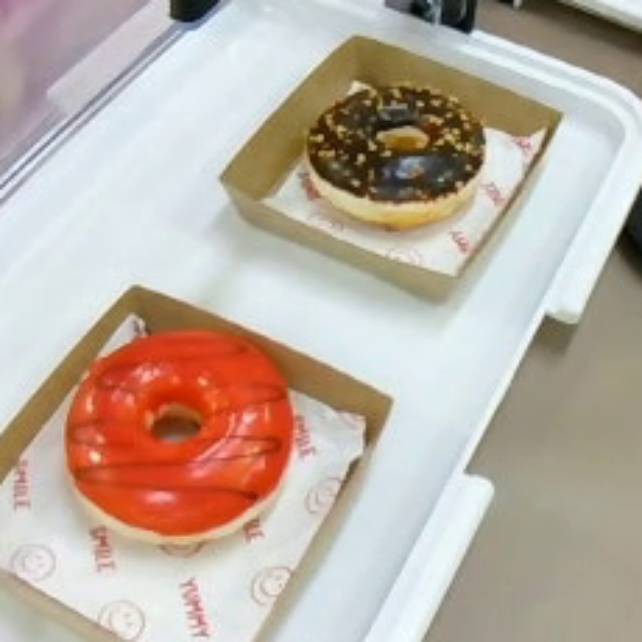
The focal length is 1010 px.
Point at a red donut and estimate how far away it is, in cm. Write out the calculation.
Position in the image: (182, 420)
Endpoints: (68, 435), (291, 435)
Apparent size = 291 − 68 = 223 px
True size ≈ 9.0 cm
Depth = focal length × true size ÷ apparent size = 1010 × 9.0 ÷ 223 = 40.8 cm
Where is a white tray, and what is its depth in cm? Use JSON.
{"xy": [118, 210], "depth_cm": 50.3}
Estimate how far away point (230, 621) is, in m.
0.382
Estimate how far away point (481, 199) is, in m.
0.519
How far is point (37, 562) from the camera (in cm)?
38.7
